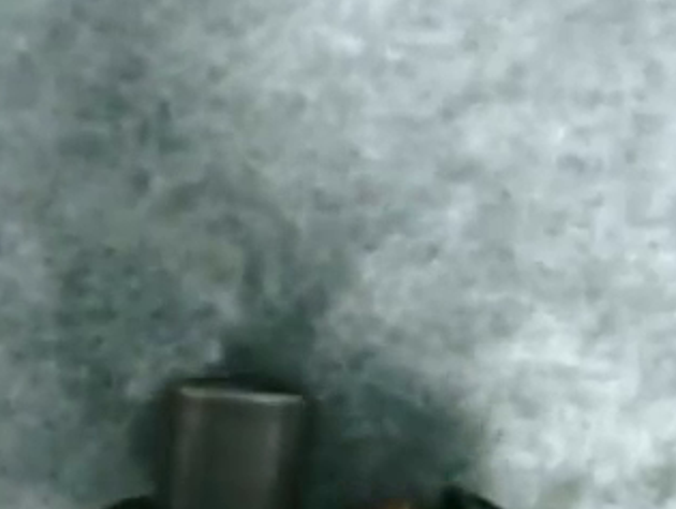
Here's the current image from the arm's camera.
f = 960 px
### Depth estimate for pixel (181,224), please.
~118 mm

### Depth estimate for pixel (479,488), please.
~115 mm

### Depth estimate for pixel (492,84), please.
~120 mm

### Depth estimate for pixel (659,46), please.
~120 mm

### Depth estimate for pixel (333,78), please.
~120 mm

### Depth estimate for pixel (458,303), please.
~117 mm

